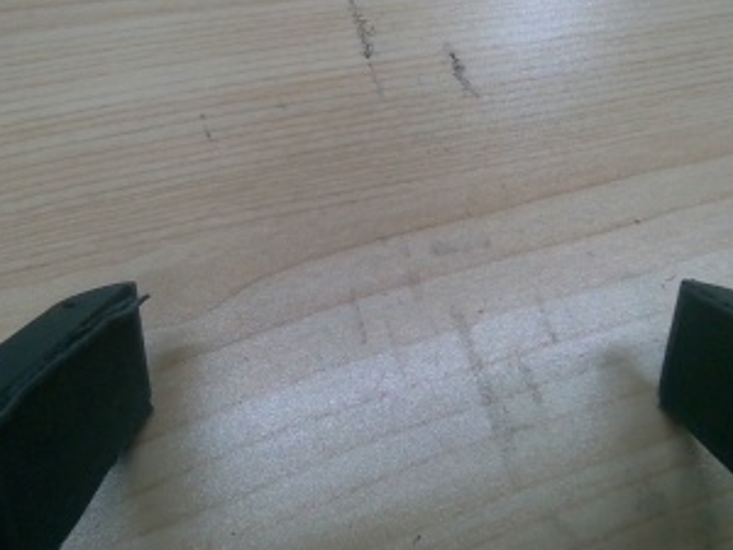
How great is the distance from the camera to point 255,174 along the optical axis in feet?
0.397

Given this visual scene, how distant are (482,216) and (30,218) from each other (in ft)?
0.329

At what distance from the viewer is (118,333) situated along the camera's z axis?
0.244 feet

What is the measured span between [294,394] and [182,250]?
0.040 m

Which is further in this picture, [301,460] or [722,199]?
[722,199]

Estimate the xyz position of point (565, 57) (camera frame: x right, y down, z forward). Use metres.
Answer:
(0.051, -0.056, 0.138)

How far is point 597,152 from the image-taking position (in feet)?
0.414

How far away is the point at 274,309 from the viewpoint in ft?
0.354

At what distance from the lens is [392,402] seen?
101 mm

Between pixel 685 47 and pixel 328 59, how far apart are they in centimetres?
9.4

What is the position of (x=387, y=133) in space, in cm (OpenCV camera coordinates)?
(0.5, -3.4, 12.7)

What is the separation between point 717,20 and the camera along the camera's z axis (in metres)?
0.146

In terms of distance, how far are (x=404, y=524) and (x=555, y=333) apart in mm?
47

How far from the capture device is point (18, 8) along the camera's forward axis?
0.141m

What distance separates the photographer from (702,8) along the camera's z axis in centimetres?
14.7

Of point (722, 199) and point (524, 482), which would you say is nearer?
point (524, 482)

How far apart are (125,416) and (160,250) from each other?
4.5cm

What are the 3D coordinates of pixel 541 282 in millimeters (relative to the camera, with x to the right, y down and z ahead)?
(36, 2, 112)

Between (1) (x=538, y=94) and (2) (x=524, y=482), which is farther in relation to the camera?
(1) (x=538, y=94)

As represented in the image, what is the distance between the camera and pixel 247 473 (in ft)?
0.312

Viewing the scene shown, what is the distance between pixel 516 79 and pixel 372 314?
0.073 m
